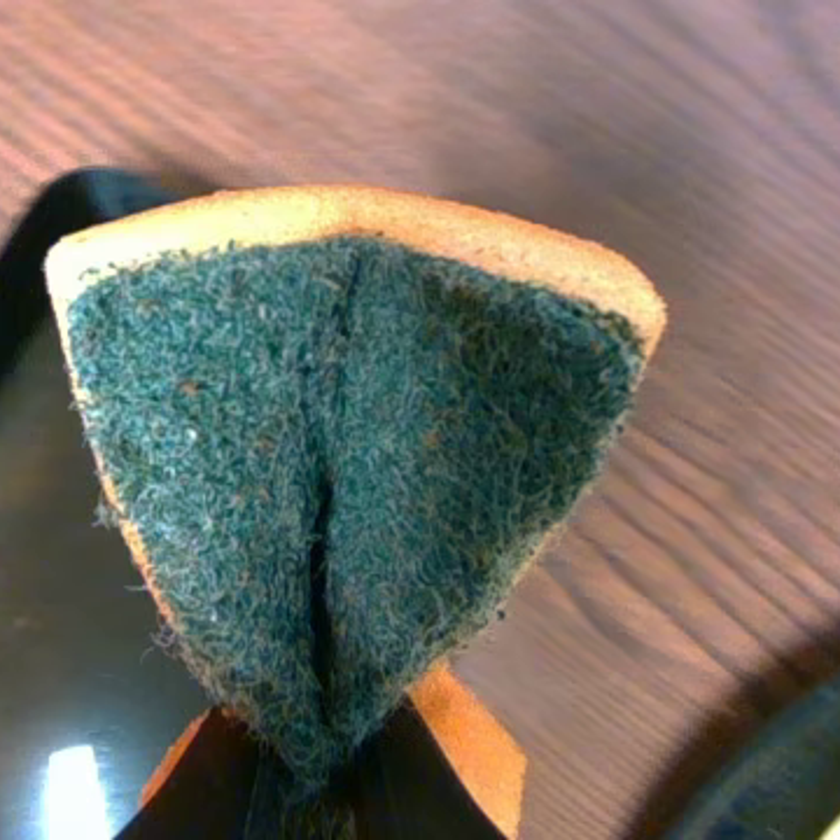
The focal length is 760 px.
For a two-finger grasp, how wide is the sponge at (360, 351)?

45 mm

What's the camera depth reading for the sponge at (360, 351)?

67 mm

